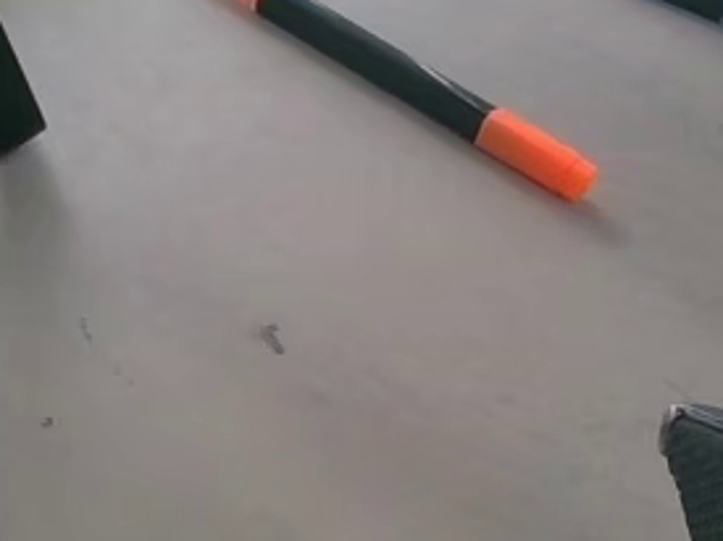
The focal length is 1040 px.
Input: What depth does the camera see point (716, 387) at? Reply in plain English.
Output: The depth at point (716, 387) is 22.9 centimetres.
Input: What depth does the camera see point (166, 90) at? Reply in plain English.
Output: The depth at point (166, 90) is 26.4 centimetres.
Input: What depth does the camera see point (584, 72) at? Reply in plain English.
Output: The depth at point (584, 72) is 31.5 centimetres.
